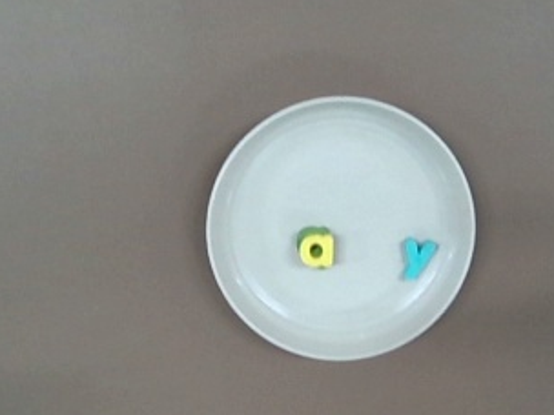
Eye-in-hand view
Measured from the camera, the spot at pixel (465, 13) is 20.2 inches away.
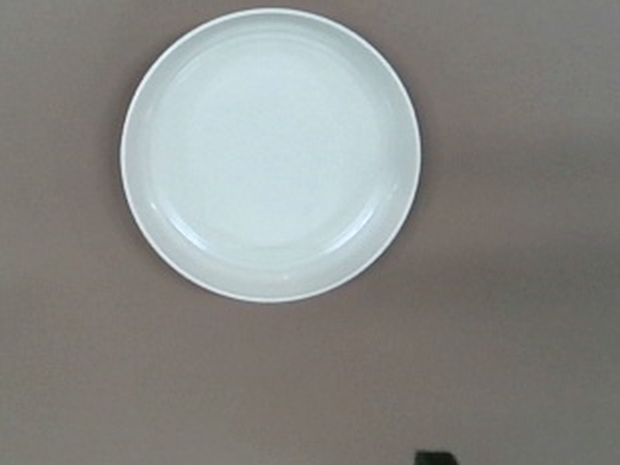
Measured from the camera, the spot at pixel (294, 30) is 19.5 inches away.
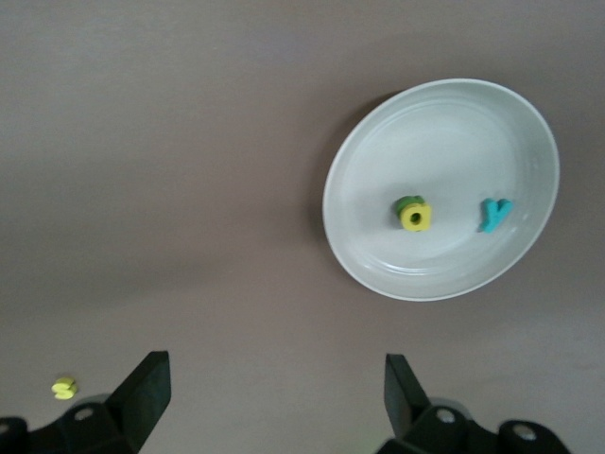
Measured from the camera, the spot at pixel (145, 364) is 5.3 inches away.
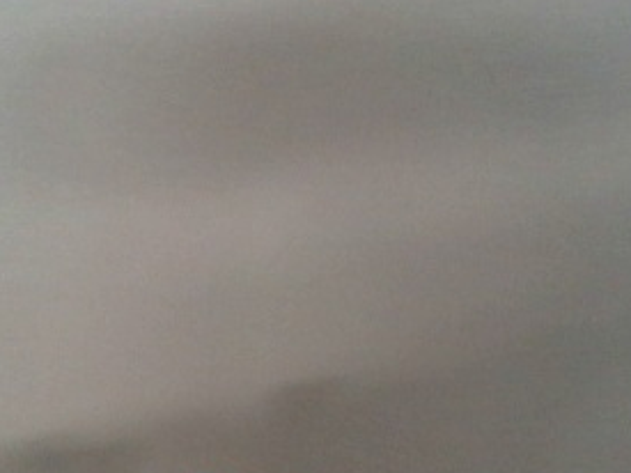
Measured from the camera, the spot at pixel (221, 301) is 7.8 inches away.
